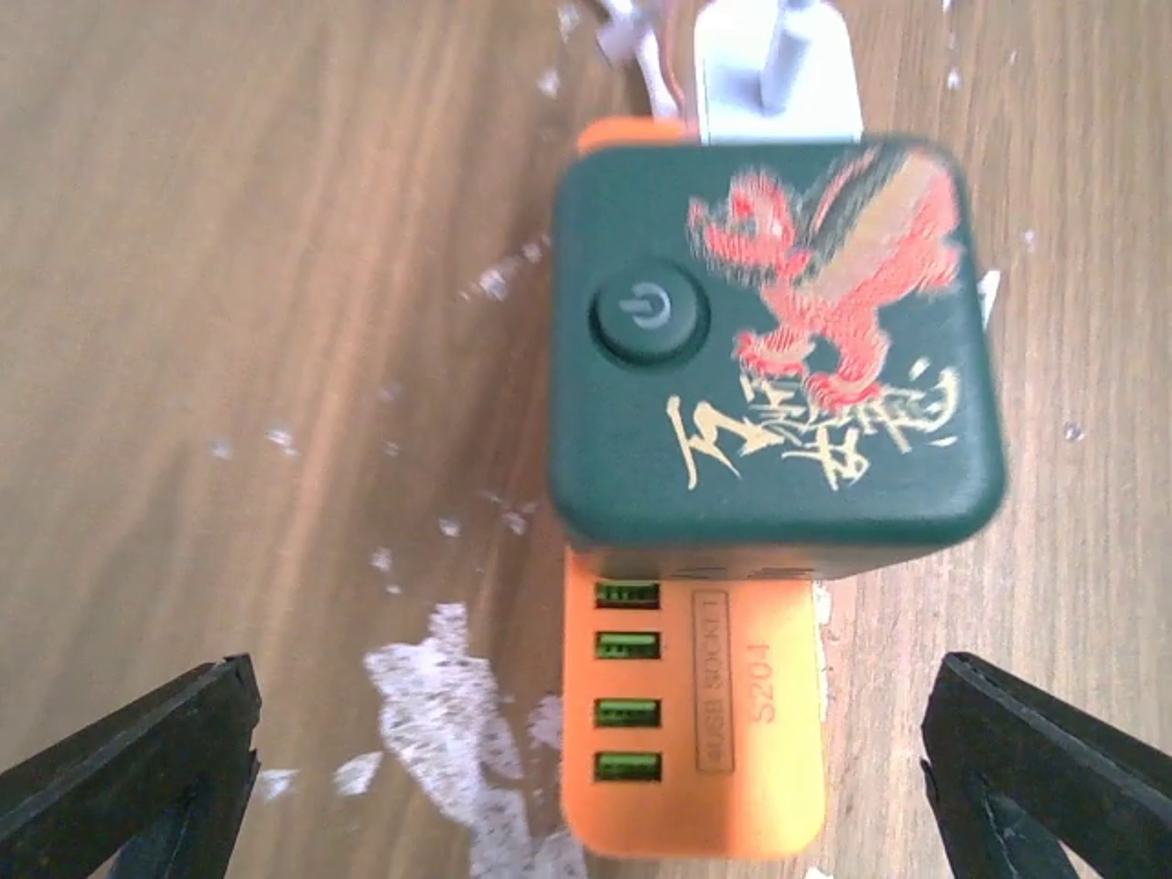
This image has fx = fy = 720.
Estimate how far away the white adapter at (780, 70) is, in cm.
12.4
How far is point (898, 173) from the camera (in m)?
0.094
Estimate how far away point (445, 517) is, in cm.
17.5
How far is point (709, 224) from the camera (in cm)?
9.3
